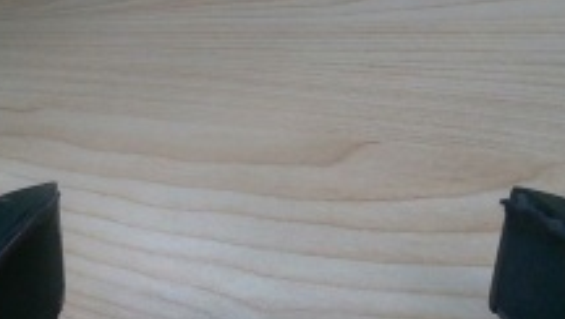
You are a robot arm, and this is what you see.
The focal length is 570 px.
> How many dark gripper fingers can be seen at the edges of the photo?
Two dark gripper fingers can be seen.
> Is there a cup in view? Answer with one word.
No
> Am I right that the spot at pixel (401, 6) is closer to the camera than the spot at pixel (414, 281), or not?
no
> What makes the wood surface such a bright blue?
The wood surface isn't bright blue; it is a pale beige with light brown grain lines.
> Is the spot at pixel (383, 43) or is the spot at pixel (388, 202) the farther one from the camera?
the spot at pixel (383, 43)
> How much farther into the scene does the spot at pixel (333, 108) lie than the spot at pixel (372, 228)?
41 mm
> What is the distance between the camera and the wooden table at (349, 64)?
217 mm
